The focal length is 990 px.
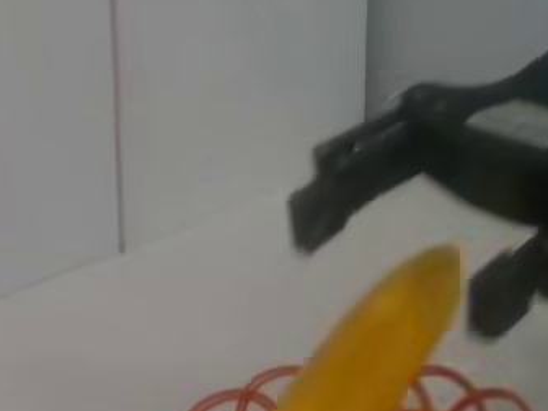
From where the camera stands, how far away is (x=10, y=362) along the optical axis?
1.798 feet

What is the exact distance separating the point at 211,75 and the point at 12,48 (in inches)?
8.24

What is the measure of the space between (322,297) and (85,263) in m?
0.170

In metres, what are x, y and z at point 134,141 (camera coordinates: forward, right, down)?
(0.712, -0.100, -0.046)

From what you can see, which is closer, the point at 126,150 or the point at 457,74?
the point at 126,150

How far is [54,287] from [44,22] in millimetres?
172

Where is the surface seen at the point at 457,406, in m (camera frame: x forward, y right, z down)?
(0.380, 0.070, 0.077)

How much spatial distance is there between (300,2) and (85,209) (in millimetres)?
313

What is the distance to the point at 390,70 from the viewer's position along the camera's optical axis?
3.356 ft

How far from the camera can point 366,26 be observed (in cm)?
101.6

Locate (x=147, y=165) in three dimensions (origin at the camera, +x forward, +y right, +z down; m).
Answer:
(0.729, -0.093, -0.029)

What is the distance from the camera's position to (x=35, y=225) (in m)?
0.644

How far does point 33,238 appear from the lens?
0.644m

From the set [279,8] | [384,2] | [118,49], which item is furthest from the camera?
[384,2]

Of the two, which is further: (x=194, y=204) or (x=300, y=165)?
(x=300, y=165)

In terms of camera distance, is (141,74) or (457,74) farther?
(457,74)

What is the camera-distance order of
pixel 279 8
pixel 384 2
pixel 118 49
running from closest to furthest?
pixel 118 49, pixel 279 8, pixel 384 2

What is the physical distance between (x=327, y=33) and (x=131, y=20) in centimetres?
28.6

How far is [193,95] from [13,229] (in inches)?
7.78

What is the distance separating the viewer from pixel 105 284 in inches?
26.33

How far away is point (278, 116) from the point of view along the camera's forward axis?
34.62 inches

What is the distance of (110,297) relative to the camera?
2.116 feet

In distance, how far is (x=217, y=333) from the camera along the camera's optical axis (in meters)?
0.588
